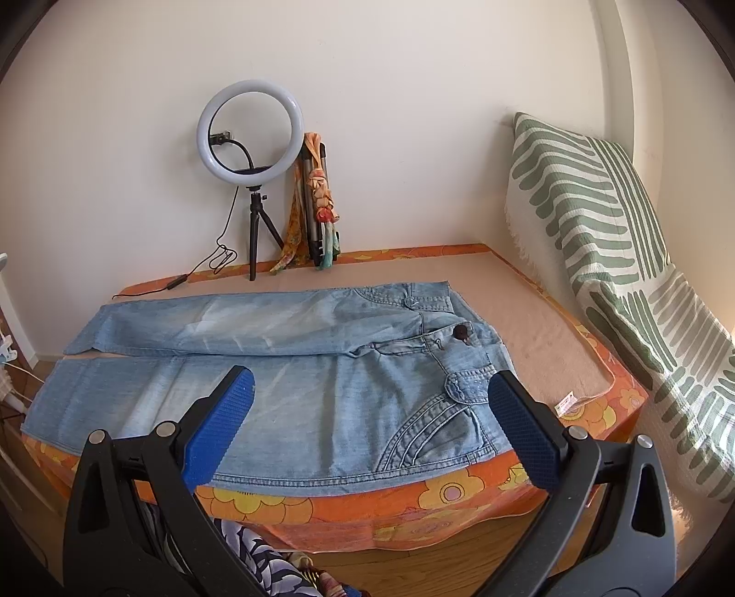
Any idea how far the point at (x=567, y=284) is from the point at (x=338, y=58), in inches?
30.0

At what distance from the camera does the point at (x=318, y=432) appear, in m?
0.293

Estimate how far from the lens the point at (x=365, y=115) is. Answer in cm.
59.8

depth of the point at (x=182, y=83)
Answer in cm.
45.4

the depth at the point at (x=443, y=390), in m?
0.322

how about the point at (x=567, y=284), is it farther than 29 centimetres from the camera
Yes

